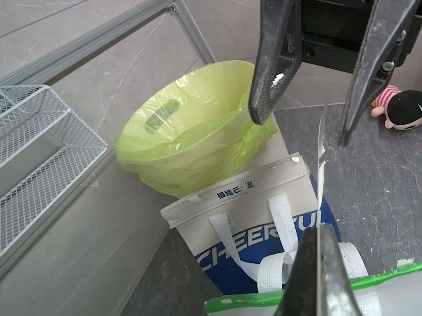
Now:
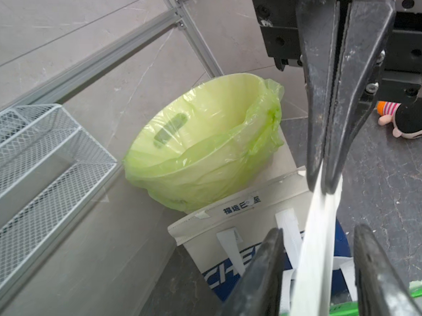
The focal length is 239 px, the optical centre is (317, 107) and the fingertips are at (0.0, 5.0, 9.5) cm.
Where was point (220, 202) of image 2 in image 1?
[213, 187]
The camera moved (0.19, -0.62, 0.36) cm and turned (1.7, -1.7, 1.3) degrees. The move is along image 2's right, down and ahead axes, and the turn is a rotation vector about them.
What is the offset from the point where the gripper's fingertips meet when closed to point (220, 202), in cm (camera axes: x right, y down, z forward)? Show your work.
In image 1: (213, 187)
Lens distortion: small
With the camera's turn undone = (213, 187) rotated by (-1.7, 1.7, -1.3) degrees = (222, 196)
Shift in y = 196 - 202 = -6 px, too small to triangulate
Estimated depth ≈ 31.6 cm
Right of the camera ≈ -13.0 cm
Down from the camera ≈ 11.8 cm
Offset = (right, down, depth) - fingertips = (-13.0, 11.8, 31.6) - (0.0, 5.0, 9.5) = (-13.0, 6.8, 22.1) cm
Would closing now pinch that exact spot? no
